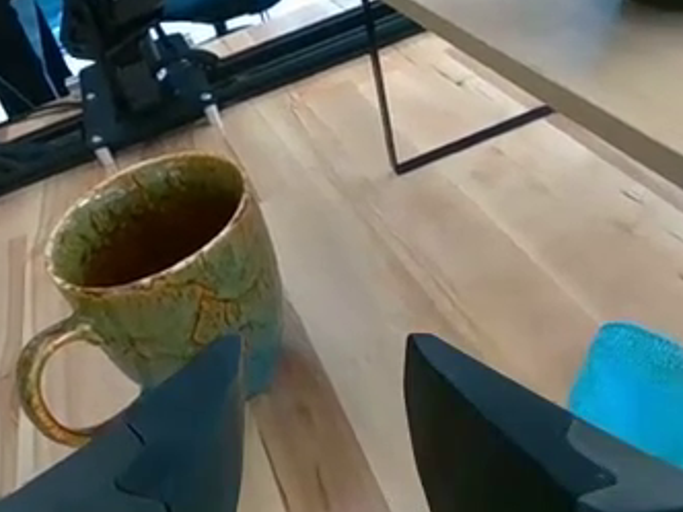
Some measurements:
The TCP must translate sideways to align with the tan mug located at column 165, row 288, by 0.05 m left.
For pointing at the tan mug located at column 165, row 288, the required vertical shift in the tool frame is down.
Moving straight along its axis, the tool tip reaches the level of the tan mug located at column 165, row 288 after 0.16 m.
